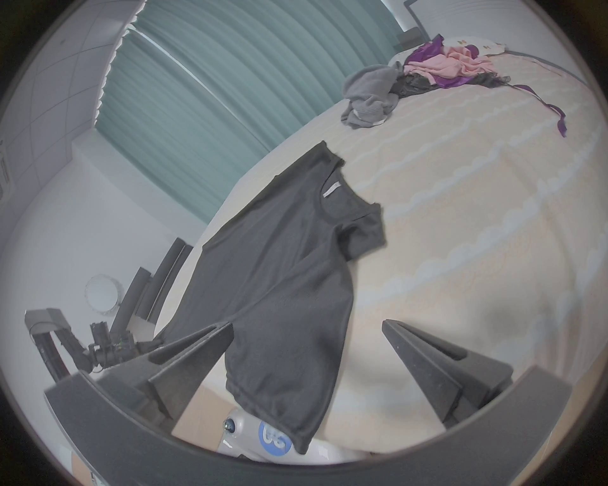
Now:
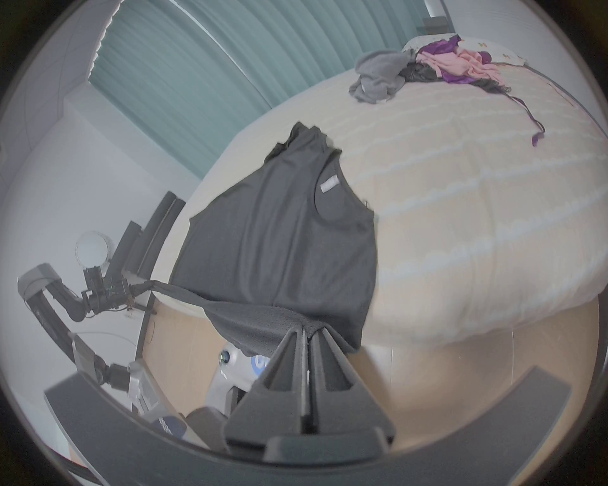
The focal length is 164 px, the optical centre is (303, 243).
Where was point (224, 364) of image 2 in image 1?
[229, 433]
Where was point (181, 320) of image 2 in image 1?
hidden
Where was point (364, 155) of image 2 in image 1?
[373, 189]
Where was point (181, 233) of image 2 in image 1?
[181, 286]
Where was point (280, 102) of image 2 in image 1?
[277, 144]
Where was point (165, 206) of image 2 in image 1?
[175, 253]
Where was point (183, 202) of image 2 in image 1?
[191, 247]
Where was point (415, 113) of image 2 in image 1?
[423, 126]
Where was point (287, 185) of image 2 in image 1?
[279, 239]
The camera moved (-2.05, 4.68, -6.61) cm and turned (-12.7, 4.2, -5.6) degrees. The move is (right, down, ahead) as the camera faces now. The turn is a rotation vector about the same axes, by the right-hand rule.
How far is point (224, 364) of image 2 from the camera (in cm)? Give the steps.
Same point in image 1: (229, 433)
Lens distortion: too large to triangulate
Estimated depth ≈ 37.9 cm
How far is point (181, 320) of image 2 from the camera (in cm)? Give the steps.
Same point in image 1: hidden, so can't triangulate
Estimated depth ≈ 113.6 cm
